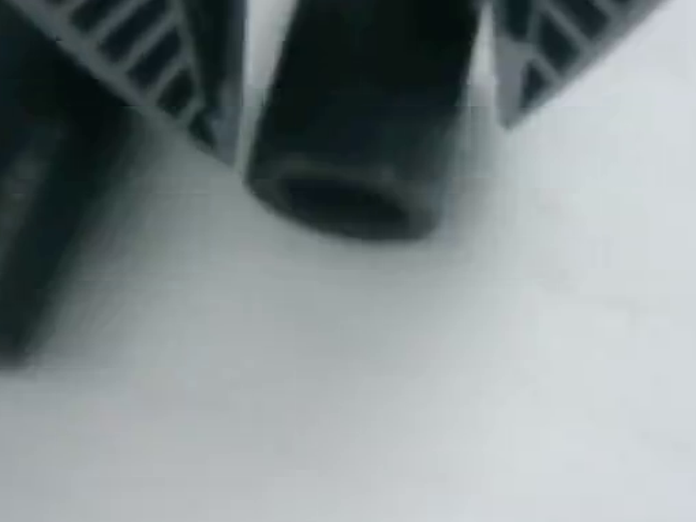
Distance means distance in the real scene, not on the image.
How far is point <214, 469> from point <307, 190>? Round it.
They're about 0.08 m apart.
